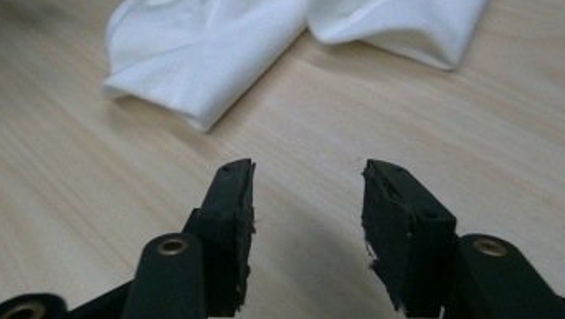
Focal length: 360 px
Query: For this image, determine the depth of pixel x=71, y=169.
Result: About 0.152 meters.
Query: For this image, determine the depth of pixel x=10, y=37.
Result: About 0.204 meters.
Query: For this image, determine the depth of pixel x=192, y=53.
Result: About 0.154 meters.
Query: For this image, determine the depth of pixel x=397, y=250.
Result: About 0.073 meters.
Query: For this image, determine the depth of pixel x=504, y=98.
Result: About 0.147 meters.
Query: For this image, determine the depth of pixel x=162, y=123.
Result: About 0.159 meters.
